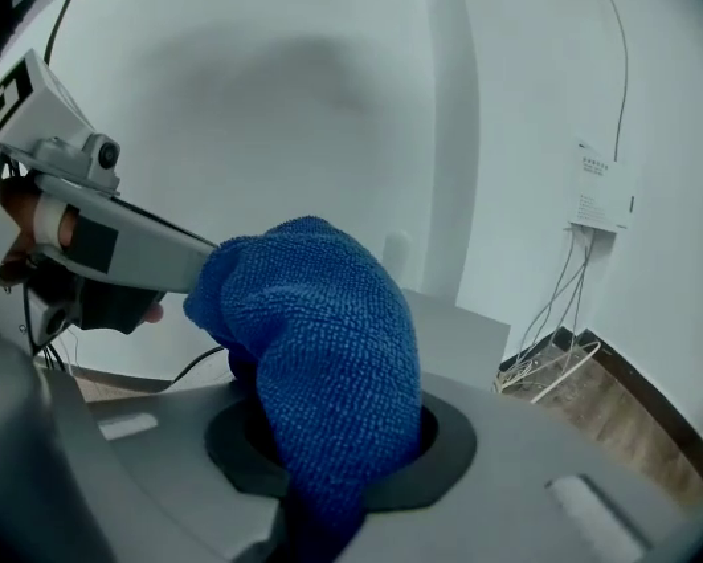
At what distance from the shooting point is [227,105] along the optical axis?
219 mm

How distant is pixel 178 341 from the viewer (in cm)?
34.7

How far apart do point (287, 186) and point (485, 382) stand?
369mm

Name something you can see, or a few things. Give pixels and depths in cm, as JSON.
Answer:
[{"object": "cloth", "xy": [323, 343], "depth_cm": 5.6}]

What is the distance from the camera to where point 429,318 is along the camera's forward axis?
24.9cm

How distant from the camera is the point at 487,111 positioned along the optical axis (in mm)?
193

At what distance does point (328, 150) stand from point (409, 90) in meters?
0.186

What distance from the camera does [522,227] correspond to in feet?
0.967

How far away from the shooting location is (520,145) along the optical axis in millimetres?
222

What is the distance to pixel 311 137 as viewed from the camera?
272 mm

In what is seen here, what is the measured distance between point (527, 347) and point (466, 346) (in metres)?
0.558

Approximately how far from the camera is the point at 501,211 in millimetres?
270

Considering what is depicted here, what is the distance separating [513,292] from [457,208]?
24.0 centimetres

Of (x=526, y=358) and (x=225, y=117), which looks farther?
(x=526, y=358)

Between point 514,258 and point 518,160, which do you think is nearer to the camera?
point 518,160

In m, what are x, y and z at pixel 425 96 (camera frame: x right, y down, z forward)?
(0.135, -0.331, 0.263)

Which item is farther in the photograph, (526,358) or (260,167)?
(526,358)

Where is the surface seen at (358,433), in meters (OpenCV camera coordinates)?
(0.002, 0.047, 0.054)
